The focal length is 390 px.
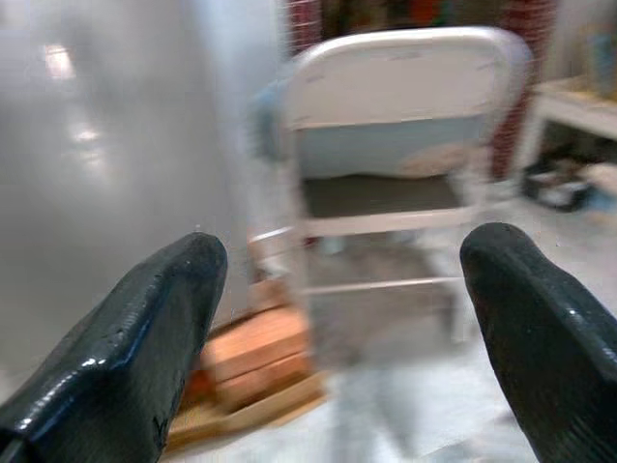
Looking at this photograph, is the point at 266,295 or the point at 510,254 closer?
the point at 510,254

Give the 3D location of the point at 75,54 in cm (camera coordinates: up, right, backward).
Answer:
(21.4, -28.1, -47.0)

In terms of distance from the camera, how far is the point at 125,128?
0.54 metres

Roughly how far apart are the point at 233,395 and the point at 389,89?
0.67 metres

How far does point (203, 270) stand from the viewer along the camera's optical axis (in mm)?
87

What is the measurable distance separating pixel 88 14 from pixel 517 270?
1.809ft

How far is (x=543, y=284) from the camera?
0.07 metres

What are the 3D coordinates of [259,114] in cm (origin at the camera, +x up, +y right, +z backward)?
(22.0, -9.2, -73.5)

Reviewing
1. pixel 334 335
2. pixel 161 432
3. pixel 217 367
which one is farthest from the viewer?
pixel 334 335

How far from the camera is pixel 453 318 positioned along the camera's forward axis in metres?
1.06

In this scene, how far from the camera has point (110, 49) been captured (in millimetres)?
486

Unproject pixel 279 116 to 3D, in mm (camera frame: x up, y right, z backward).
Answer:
(202, -50, -686)

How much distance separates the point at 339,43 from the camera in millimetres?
568

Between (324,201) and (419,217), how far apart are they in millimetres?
202

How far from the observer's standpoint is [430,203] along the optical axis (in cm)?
83.6

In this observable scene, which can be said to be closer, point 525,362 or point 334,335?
point 525,362

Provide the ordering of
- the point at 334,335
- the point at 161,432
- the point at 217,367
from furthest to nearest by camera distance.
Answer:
the point at 334,335, the point at 217,367, the point at 161,432

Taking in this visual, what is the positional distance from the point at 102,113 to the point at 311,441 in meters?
0.73

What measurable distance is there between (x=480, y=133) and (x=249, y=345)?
632 millimetres

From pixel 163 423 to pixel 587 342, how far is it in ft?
0.24

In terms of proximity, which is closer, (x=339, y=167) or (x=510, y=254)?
(x=510, y=254)

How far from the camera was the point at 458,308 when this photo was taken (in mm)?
1085

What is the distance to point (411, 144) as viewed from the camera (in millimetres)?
802
